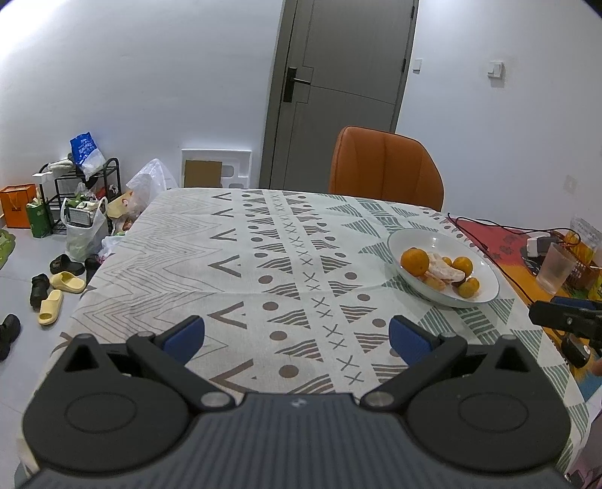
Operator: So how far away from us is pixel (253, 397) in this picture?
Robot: ~5.9 cm
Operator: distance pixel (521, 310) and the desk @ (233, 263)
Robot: ~48.2 cm
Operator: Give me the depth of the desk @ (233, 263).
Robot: ~37.0 cm
